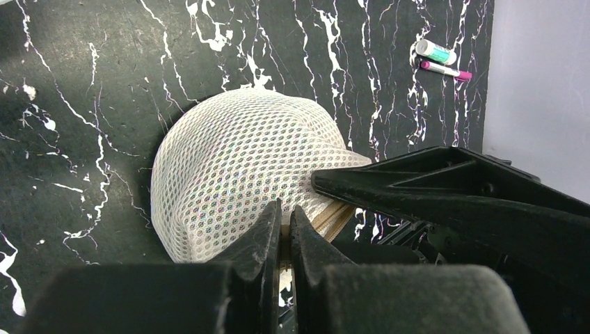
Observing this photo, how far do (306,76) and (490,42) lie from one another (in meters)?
0.433

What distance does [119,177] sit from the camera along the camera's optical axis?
0.744ft

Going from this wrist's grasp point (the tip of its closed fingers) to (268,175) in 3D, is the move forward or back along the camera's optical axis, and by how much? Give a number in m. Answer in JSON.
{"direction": "forward", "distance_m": 0.026}

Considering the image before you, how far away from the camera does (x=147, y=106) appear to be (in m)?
0.228

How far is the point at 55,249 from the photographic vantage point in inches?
8.36

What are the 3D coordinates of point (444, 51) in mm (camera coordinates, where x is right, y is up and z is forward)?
(217, 166, 418)

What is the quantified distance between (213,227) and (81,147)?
0.119m

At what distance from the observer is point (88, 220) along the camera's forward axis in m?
0.221

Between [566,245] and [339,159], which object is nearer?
[566,245]

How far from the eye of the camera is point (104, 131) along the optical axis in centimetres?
21.5

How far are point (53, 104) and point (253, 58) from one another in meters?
0.155

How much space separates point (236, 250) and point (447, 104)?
0.511 m

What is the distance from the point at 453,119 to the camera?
0.518 m

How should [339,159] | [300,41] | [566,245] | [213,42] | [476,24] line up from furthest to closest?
[476,24], [300,41], [213,42], [339,159], [566,245]

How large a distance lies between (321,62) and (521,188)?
237mm

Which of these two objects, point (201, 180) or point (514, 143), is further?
point (514, 143)

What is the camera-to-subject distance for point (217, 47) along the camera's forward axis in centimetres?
24.9

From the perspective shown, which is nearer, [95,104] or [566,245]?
[566,245]

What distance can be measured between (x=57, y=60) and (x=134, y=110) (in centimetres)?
5.4

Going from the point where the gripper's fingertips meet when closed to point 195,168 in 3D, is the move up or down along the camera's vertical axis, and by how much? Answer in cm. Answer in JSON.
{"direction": "up", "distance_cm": 2.0}

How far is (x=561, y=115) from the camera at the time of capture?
537mm

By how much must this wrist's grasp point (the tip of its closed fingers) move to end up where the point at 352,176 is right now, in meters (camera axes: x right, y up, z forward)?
(0.035, 0.015, 0.009)

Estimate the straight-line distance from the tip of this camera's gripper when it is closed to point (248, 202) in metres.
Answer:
0.032

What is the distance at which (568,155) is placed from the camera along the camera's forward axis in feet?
1.807

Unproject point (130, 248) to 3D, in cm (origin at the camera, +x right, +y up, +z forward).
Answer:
(-13.0, -6.4, 24.4)

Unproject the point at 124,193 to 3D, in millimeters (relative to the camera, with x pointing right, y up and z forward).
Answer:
(-128, -19, 232)

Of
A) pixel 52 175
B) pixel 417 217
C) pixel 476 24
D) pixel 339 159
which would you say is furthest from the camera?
pixel 476 24
